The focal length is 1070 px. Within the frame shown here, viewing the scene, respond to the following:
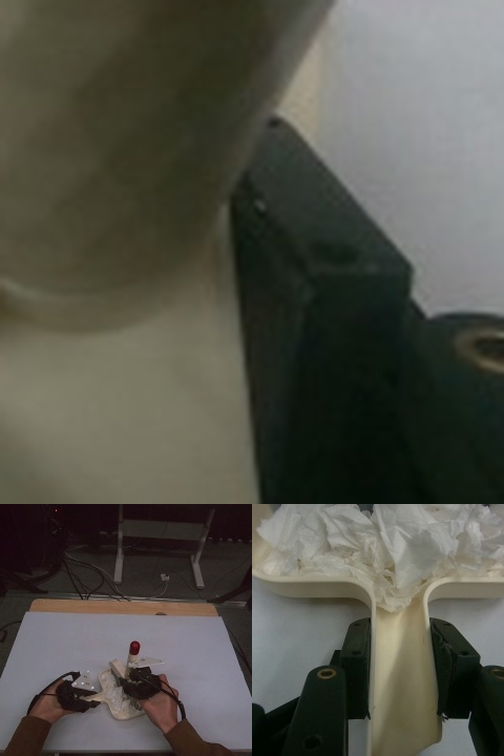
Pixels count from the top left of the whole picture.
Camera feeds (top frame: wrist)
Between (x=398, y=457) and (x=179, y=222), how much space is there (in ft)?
0.074

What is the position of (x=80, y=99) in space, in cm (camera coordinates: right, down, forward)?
(-1.0, -0.9, 6.0)

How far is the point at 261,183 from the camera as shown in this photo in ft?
0.307

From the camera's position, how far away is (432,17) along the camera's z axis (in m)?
0.218

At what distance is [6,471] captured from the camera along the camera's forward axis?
8.0cm

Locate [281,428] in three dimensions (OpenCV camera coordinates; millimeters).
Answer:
(2, 13, 86)

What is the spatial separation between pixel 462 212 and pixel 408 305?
0.122 meters

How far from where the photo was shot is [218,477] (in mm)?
83

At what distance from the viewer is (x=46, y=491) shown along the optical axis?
80 millimetres

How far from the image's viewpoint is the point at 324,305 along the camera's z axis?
8.2 cm

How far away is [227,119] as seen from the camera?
6.6 cm

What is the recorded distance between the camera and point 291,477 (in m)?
0.087

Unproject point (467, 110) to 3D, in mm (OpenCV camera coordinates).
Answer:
(38, -27, 211)

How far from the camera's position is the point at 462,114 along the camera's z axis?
21.1 centimetres
